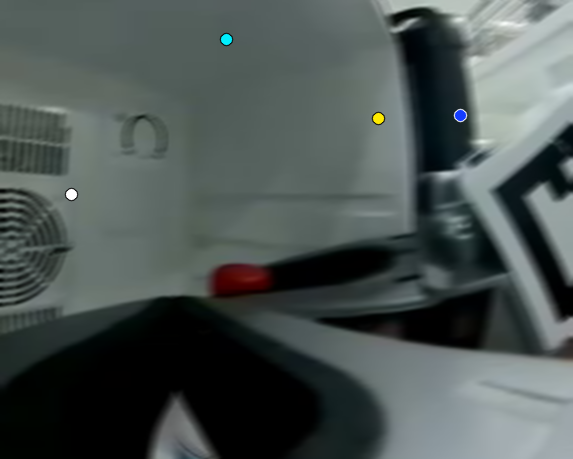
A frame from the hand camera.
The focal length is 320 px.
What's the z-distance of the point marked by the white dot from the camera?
20.5 cm
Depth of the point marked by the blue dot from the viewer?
23.6 cm
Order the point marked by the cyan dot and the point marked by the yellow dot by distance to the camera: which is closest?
the point marked by the cyan dot
